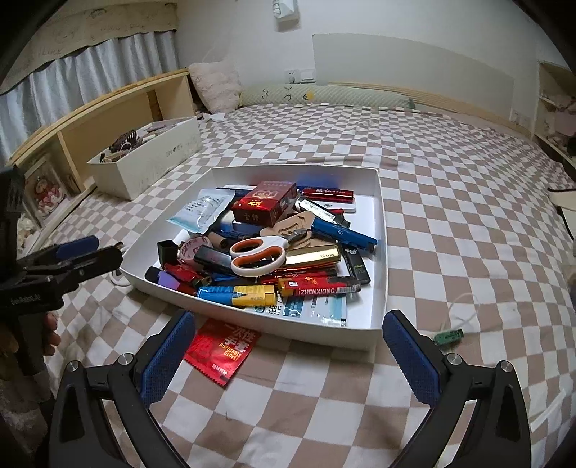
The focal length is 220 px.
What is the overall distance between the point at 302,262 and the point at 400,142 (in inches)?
20.21

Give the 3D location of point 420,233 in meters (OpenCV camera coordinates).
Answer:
(0.182, -0.020, 0.272)

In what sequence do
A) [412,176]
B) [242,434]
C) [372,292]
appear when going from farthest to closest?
[412,176], [372,292], [242,434]

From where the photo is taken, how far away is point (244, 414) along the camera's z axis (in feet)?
0.464

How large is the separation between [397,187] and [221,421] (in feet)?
1.394

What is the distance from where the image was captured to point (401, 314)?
98mm

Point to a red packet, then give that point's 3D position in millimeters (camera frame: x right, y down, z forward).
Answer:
(221, 351), at (-64, 97, 184)

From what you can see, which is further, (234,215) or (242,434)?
(234,215)

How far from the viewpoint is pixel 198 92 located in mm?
847

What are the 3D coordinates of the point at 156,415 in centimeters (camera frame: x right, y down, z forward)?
(-12.4, 15.5, 13.2)

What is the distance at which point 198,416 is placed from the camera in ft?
0.450

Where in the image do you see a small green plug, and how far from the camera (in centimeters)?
(448, 337), 14.7 centimeters

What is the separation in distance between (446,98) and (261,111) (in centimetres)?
97.5

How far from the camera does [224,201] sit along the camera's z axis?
1.025ft

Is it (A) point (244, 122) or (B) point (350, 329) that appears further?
(A) point (244, 122)

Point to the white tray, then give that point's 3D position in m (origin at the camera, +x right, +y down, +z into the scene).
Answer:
(382, 223), at (0.105, -0.027, 0.238)

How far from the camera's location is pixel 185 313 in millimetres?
98

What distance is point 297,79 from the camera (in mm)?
957

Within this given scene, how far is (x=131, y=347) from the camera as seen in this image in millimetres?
187

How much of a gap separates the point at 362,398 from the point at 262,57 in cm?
141.3

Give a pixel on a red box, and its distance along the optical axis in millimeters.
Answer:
(265, 205), 262 millimeters
